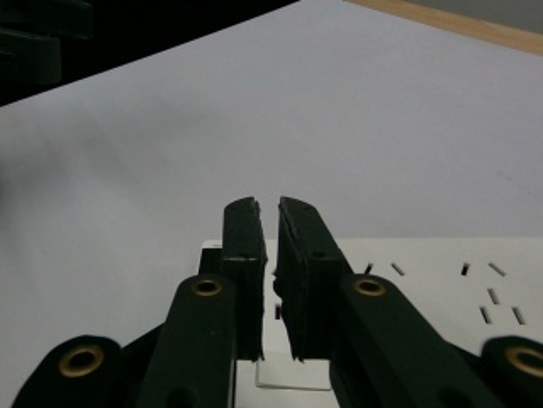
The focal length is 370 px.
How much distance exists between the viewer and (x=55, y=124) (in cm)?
34.3

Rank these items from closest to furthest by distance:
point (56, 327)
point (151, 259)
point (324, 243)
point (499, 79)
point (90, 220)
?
point (324, 243) < point (56, 327) < point (151, 259) < point (90, 220) < point (499, 79)

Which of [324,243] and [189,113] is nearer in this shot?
[324,243]

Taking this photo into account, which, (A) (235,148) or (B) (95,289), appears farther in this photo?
(A) (235,148)

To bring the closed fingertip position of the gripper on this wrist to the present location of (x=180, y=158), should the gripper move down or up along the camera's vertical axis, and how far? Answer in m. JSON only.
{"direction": "up", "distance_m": 0.043}

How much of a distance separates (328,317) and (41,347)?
0.178 m

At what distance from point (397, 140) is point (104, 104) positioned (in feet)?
0.924

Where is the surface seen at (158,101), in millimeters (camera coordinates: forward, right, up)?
(361, -114, 103)

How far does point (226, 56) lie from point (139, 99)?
11.8 centimetres

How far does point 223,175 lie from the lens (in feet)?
0.903

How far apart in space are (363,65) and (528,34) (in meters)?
0.215

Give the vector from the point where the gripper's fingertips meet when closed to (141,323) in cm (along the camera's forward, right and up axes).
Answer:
(8.0, -6.8, -5.8)

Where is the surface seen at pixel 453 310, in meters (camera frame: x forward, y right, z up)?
(0.167, 0.078, -0.046)

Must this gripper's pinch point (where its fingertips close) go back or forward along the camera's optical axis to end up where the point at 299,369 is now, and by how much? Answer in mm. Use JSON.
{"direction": "forward", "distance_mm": 38}

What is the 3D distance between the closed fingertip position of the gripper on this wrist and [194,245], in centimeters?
12.7

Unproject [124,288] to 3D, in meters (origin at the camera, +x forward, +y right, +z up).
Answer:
(0.209, -0.086, -0.049)

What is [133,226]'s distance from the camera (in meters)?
0.242

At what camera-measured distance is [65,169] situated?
29.1 cm

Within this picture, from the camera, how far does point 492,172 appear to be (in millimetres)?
263

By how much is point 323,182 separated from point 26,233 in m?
0.212

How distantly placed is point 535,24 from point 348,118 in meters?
1.297

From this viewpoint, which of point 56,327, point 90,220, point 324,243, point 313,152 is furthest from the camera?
point 313,152

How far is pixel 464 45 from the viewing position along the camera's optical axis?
39.9 centimetres

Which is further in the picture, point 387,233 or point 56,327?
point 387,233

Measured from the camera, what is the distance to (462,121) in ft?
1.001

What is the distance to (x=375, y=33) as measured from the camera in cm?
43.7

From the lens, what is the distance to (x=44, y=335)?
0.189 m
